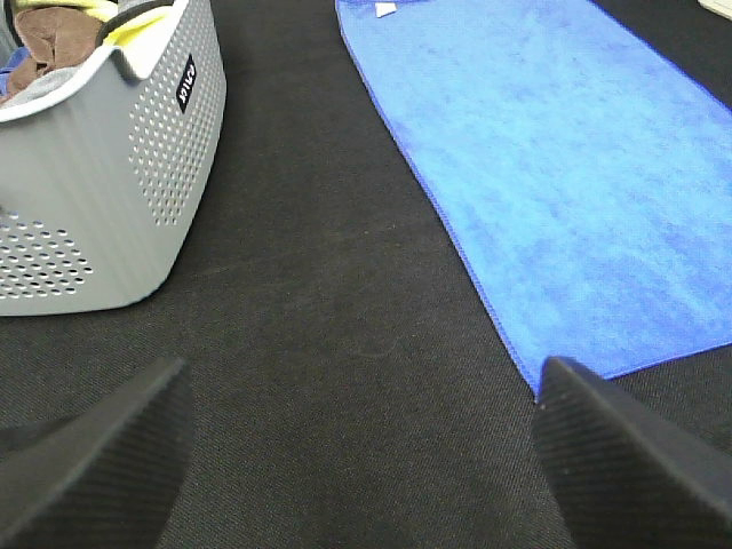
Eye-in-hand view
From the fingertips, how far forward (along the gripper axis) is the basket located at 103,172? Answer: 243 mm
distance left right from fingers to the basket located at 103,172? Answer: left: 156 mm
